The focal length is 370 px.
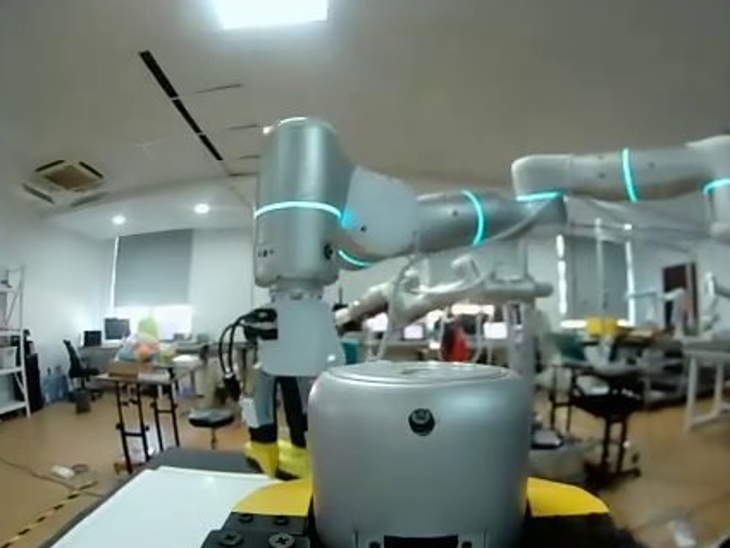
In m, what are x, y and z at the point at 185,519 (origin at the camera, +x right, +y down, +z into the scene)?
(-0.241, 0.287, 0.338)

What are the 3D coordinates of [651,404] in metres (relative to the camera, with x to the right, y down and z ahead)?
(3.233, 1.408, 3.009)

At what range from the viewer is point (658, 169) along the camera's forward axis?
1.448ft

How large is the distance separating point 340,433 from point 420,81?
2679 mm

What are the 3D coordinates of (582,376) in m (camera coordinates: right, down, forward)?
(1.762, 0.808, 2.503)

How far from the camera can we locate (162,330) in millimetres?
4577

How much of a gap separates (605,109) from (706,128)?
1.041 meters

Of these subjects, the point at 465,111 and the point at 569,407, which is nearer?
the point at 569,407

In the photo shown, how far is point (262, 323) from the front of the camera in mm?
350

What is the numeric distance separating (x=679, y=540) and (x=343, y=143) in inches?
149.80

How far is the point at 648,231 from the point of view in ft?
13.512

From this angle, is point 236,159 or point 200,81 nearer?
point 200,81

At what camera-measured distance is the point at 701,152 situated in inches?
14.94

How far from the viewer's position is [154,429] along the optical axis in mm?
2630

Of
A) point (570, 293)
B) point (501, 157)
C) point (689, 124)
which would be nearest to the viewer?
point (689, 124)

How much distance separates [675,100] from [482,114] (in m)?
1.587

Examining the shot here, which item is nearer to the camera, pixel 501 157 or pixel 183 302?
pixel 501 157

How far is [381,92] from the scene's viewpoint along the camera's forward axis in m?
2.478

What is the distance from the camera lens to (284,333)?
1.146 ft

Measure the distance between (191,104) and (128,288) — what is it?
3360mm

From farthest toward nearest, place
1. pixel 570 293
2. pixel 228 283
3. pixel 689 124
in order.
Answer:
pixel 228 283, pixel 570 293, pixel 689 124

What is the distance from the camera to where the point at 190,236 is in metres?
4.848

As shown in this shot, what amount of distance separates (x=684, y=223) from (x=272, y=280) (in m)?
5.933
